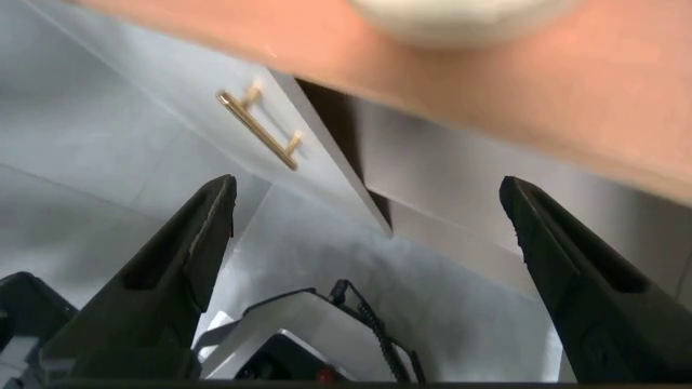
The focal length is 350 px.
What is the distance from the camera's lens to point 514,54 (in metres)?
0.152

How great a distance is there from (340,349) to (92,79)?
2.072 feet

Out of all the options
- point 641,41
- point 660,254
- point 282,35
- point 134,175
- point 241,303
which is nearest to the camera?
point 641,41

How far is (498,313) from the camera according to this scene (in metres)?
0.738

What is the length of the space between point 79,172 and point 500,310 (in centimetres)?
83.4

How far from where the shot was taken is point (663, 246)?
0.390 meters

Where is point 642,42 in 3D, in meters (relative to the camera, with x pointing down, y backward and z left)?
(-0.058, -0.138, -0.118)

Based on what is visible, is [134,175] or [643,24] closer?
[643,24]

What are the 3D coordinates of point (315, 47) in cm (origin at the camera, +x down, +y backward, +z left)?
(-7.5, -18.4, 1.4)

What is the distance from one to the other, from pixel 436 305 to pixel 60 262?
73.9cm

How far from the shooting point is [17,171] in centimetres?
51.8

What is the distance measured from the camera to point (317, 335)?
71.5 centimetres

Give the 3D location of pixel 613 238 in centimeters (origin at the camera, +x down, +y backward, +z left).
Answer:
(5.5, -40.7, -31.5)

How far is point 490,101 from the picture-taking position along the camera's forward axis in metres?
0.150

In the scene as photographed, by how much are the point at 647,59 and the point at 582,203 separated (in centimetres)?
34.7

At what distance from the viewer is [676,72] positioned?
13.1 centimetres

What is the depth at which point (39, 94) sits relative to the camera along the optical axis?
0.494 meters

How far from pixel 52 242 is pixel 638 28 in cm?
79.1

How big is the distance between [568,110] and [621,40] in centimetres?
3.6

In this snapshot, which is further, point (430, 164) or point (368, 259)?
point (368, 259)

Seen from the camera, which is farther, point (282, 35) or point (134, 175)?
point (134, 175)

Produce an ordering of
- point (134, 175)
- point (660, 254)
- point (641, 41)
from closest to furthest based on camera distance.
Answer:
point (641, 41), point (660, 254), point (134, 175)

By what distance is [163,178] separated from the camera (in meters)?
0.735
